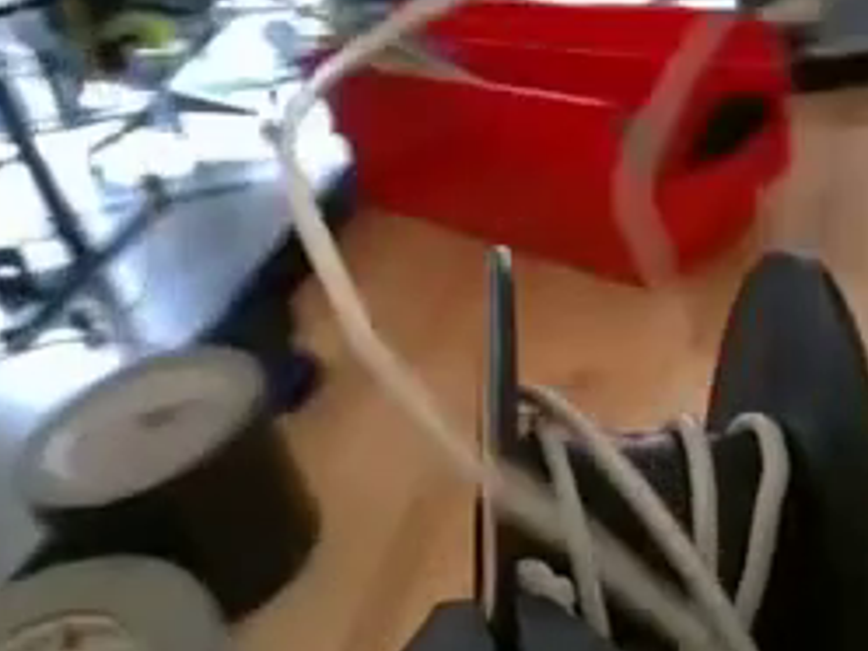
**Question:** Give me the width of the spool at (155, 460), please. (Unit: cm) Digits only.
**Answer:** 10

**Question:** What distance is there between the red bin at (484, 155) and the spool at (155, 460), in cm? Digits only.
**Answer:** 27

**Question:** How much distance separates the camera from the red bin, in cm? Digits only.
**Answer:** 60

